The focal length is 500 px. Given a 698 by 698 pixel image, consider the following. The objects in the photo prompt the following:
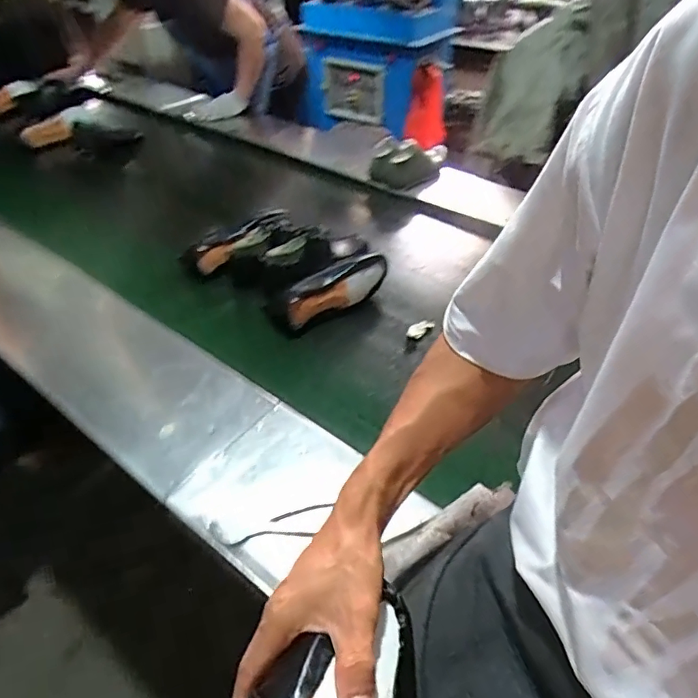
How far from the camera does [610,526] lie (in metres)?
0.29

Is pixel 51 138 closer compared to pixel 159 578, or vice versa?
pixel 159 578

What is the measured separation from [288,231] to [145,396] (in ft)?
1.59

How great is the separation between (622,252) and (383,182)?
3.837 ft

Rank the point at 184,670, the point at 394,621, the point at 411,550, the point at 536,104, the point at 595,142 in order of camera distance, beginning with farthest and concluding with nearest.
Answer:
the point at 536,104, the point at 184,670, the point at 411,550, the point at 394,621, the point at 595,142

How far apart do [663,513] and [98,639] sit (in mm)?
1372

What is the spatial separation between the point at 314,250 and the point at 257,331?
0.24 m

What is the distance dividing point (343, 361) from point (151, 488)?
1.266 ft

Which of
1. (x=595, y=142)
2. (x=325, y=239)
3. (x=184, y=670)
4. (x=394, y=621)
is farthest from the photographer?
(x=184, y=670)

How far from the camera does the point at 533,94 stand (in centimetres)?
165.7

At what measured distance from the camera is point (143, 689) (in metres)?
1.21

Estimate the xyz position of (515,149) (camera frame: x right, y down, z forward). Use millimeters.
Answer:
(570, -682, 1701)

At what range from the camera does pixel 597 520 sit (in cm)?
29.6

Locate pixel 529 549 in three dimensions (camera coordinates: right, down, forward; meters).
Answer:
(0.132, 0.147, 0.364)

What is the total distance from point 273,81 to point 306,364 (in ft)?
5.37

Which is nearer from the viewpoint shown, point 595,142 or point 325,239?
point 595,142

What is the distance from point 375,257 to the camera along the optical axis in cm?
102.2

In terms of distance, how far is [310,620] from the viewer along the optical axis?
0.34 m

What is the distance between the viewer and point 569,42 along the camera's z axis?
1596mm

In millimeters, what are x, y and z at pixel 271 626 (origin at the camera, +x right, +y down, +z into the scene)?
(-54, 193, 345)

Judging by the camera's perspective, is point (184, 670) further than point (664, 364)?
Yes

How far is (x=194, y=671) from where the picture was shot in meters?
1.25

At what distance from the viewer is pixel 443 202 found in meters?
1.61
